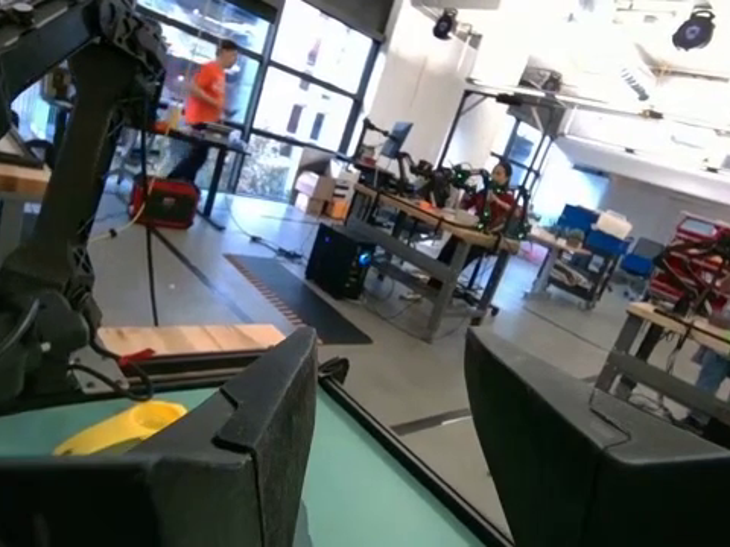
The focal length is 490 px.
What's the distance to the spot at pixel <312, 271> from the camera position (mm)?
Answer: Around 3996 millimetres.
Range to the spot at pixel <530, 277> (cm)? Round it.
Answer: Maybe 578 centimetres.
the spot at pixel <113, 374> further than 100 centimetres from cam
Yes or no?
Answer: No
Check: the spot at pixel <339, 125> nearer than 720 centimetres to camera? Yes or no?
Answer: Yes
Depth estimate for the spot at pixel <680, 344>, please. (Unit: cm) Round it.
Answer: It's about 269 centimetres away.
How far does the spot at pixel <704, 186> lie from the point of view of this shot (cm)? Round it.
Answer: Somewhere near 499 centimetres.
